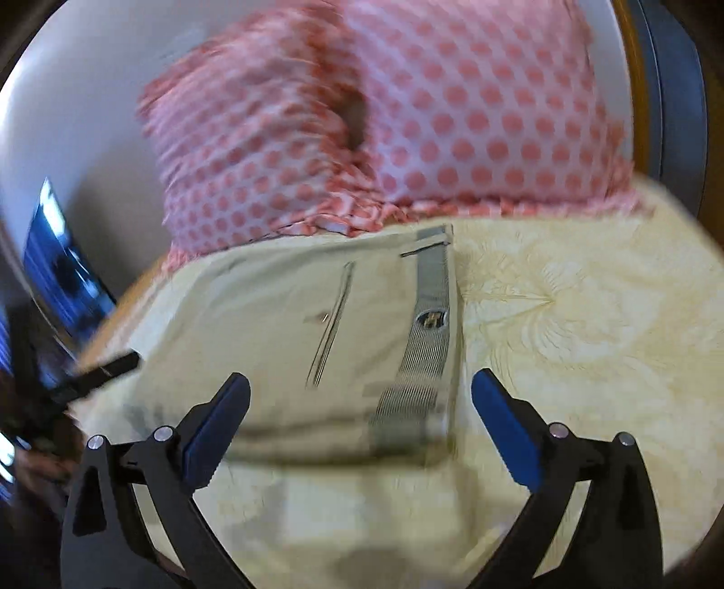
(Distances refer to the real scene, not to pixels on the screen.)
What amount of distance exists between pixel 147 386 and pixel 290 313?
0.216 meters

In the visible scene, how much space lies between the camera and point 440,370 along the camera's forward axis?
166mm

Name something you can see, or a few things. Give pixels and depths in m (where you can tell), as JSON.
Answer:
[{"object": "grey elastic waistband", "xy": [428, 326], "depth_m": 0.199}, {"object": "pants", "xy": [281, 335], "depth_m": 0.242}, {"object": "blue screen", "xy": [59, 263]}, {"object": "bedspread", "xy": [588, 308], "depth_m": 0.176}]

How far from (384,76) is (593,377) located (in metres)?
0.394

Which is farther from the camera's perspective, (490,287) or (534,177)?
(534,177)

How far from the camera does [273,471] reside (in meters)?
0.163

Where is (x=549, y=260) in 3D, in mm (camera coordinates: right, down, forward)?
(185, -35, 230)

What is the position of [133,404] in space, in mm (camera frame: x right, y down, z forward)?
(-282, 134, 239)

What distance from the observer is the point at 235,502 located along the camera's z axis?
0.484ft

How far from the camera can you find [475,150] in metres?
0.284

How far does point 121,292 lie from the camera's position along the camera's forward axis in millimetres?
832

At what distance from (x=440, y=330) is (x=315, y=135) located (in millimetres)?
341

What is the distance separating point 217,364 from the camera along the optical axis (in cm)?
24.4

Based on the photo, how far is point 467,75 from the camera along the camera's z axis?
23.5cm

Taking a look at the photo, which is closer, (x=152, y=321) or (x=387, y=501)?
(x=387, y=501)

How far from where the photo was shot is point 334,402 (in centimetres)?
17.2

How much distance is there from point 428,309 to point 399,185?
21.5 cm

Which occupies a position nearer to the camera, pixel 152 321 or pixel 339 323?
pixel 339 323
